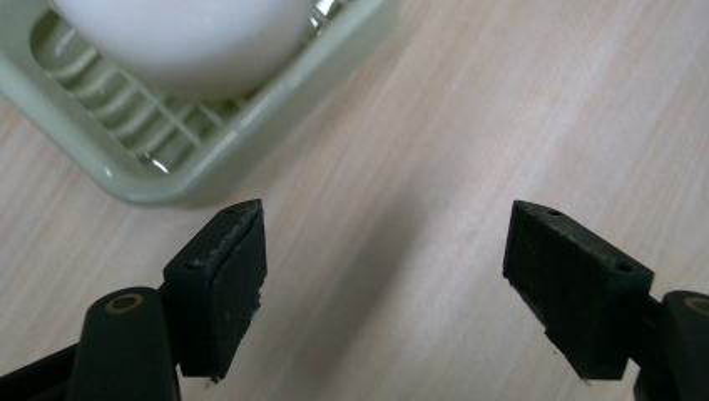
[request] What's the camera depth reading for the pale green slotted plastic tray at (x=126, y=159) (cm)? Digits only.
[reply] 11.1
[request] Work out how much farther the spot at pixel (x=661, y=249) lies from the camera than the egg at (x=179, y=40) does. In cm, please. Digits only.
[reply] 6.2
[request] What is the depth value of the spot at pixel (x=86, y=37) (cm)? Digits only.
[reply] 8.8
[request] From the camera, how far is the spot at pixel (x=510, y=169) (cm)? Digits only.
[reply] 14.3
[request] Is the spot at pixel (x=91, y=244) nearer the camera than the spot at pixel (x=566, y=289) is? (Y/N)
[reply] N.
[request] How long would a straight line from the spot at pixel (x=661, y=249) to the egg at (x=179, y=40) be (cm)? Digits only.
[reply] 18.7
[request] Which one's further back, the spot at pixel (x=208, y=96) or the spot at pixel (x=631, y=49)?
[reply] spot at pixel (x=631, y=49)
